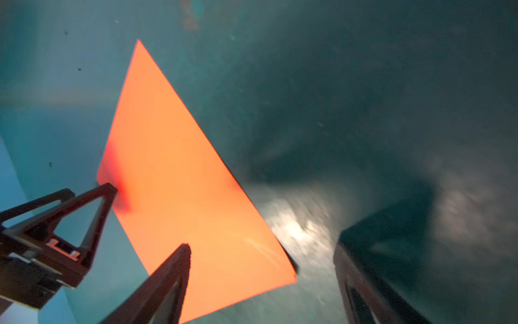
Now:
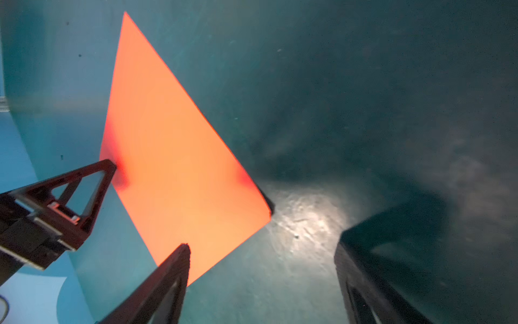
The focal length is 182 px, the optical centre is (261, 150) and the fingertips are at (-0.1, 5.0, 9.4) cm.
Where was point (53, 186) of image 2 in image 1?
[52, 221]
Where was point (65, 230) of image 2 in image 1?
[64, 269]
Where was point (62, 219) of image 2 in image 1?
[61, 256]
